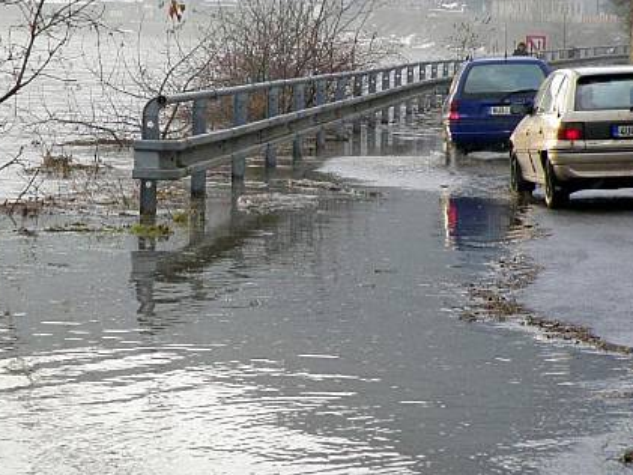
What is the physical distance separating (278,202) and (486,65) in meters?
11.7

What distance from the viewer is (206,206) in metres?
19.2

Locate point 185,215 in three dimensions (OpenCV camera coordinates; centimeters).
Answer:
(-118, -20, 1785)

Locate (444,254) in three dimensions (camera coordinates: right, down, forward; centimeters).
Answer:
(96, 13, 1484)

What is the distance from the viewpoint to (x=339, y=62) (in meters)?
42.3

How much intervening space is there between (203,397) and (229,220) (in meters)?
9.18

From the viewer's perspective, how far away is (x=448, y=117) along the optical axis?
30.0m

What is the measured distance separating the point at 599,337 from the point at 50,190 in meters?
13.4

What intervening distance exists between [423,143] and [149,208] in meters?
16.7

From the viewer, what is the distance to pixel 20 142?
1733 inches

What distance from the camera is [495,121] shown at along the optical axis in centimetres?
2978

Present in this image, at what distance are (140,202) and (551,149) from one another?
428cm

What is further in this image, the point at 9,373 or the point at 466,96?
the point at 466,96

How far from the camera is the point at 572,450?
24.9 feet

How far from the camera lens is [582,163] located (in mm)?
19324

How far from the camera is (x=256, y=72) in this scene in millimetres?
40811

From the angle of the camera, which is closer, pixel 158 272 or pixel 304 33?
pixel 158 272

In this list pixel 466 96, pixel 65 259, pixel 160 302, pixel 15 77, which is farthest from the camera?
pixel 466 96

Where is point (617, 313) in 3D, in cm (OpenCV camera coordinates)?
(174, 44, 1144)

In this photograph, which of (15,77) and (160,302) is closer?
(160,302)

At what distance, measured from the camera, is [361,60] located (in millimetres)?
44623

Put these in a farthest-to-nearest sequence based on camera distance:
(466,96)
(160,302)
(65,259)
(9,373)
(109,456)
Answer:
(466,96)
(65,259)
(160,302)
(9,373)
(109,456)

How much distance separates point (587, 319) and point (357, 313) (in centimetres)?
132
